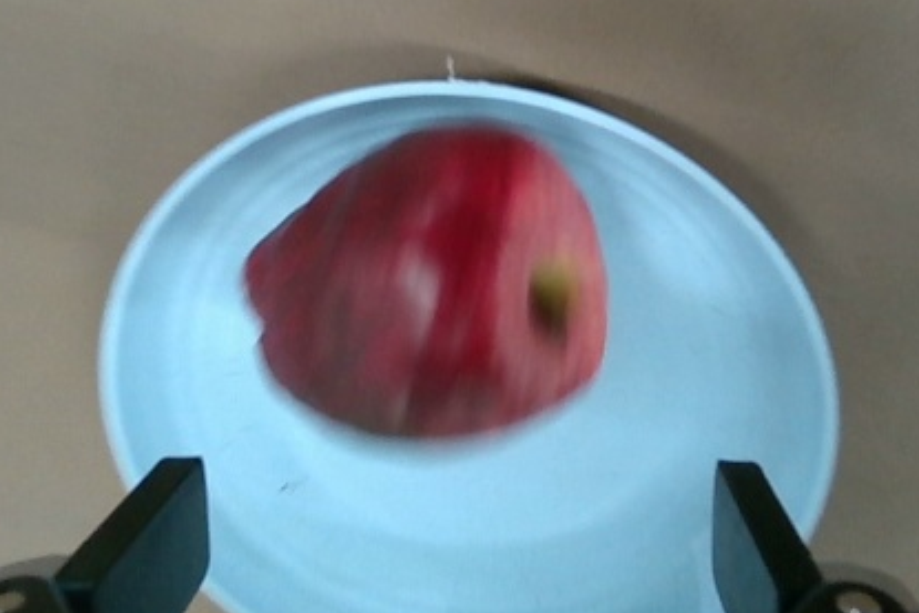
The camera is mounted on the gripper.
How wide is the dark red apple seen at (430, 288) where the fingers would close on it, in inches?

About 2.9 in across.

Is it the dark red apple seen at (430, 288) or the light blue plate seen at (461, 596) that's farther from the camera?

The more distant is the light blue plate.

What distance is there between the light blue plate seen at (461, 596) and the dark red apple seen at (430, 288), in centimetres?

Approximately 16.1 cm.

